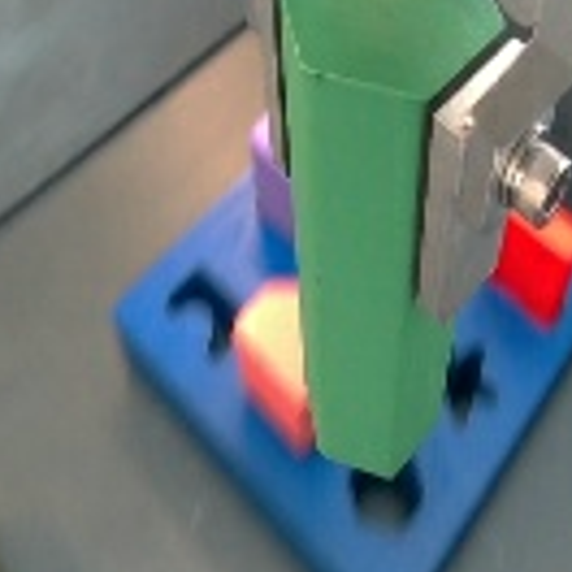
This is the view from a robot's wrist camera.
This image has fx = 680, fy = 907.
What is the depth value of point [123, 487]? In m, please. about 0.433 metres
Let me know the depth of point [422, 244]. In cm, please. about 12.9 centimetres
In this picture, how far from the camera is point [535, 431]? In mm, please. about 431 millimetres
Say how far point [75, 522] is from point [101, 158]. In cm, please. about 23.5 centimetres
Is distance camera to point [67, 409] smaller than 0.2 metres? no
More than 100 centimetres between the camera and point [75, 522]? no
